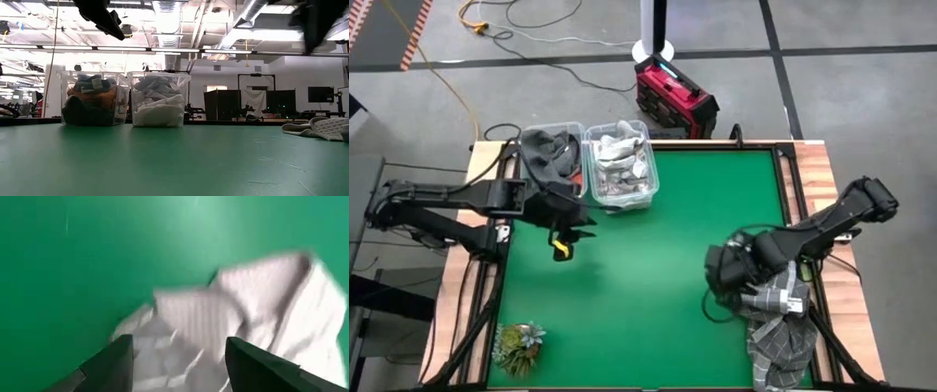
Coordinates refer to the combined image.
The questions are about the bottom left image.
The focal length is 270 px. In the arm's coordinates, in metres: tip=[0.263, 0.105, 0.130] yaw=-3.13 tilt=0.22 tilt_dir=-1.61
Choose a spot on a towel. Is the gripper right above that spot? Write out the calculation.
Towel: at (200, 319)
Going straight down, the gripper lands at: (164, 296)
Gap right in the picture: about 0.035 m
Gap up in the picture: about -0.022 m
Picture right, in the arm's axes = (cos(yaw), sin(yaw)) = (cos(-3.13), sin(-3.13)) = (-1.000, -0.012)
Picture up, in the arm's axes = (-sin(yaw), cos(yaw)) = (0.012, -1.000)
Move = gap right * picture right + gap up * picture up = 0.035 * (-1.000, -0.012) + (-0.022) * (0.012, -1.000) = (-0.035, 0.022) m
Goal = tip + move = (0.263, 0.105) + (-0.035, 0.022) = (0.228, 0.127) m
Length of the move = sqrt((-0.035)^2 + 0.022^2) = 0.041 m
Lined up (within 0.02 m)? 0.041 >= 0.02, so no
